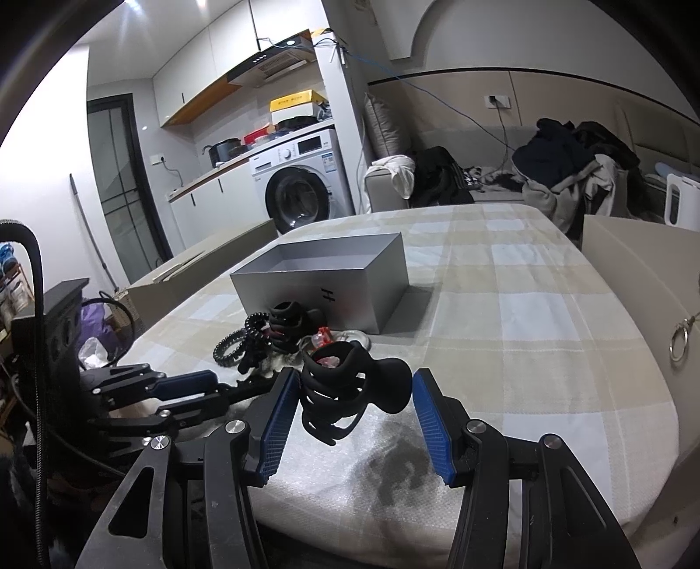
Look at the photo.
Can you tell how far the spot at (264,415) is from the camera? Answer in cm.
8.3 centimeters
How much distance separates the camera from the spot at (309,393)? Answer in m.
0.113 meters
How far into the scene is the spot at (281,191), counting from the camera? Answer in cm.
153.4 centimeters
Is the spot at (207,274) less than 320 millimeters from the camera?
no
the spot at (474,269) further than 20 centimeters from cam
yes
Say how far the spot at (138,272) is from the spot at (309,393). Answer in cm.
256.5 centimeters
